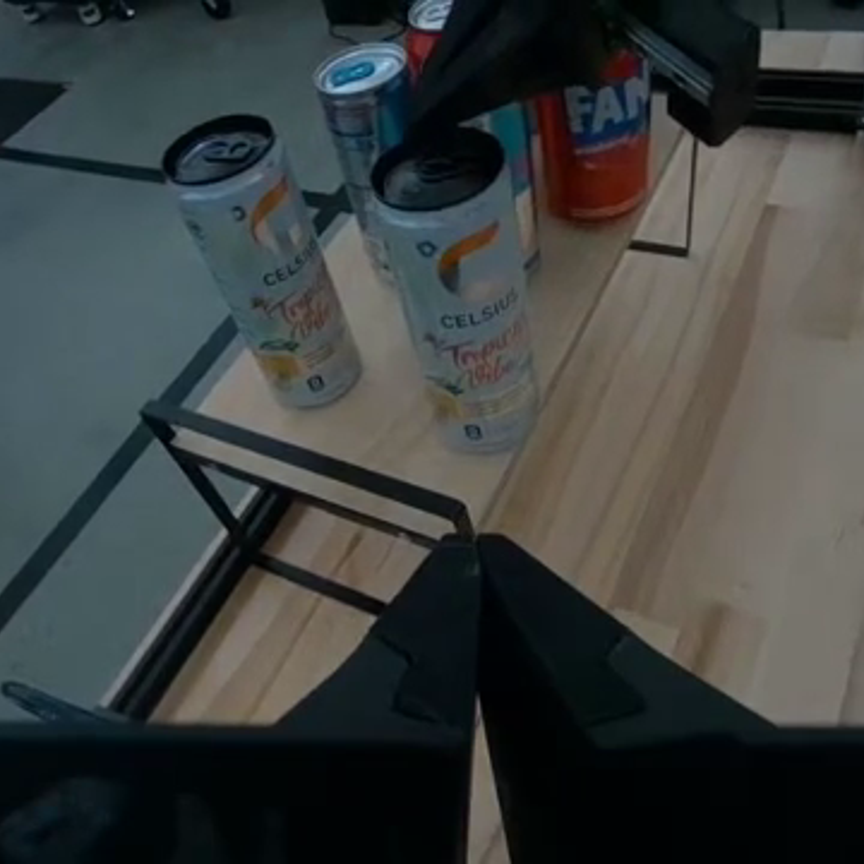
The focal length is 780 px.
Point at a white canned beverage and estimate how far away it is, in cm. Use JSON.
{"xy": [224, 159], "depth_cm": 34.8}
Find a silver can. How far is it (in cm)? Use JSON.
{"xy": [363, 75], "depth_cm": 41.2}
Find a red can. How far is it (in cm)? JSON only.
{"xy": [591, 118], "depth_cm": 43.7}
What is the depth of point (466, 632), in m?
0.074
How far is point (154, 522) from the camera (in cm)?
168.9
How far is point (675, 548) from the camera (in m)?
0.511
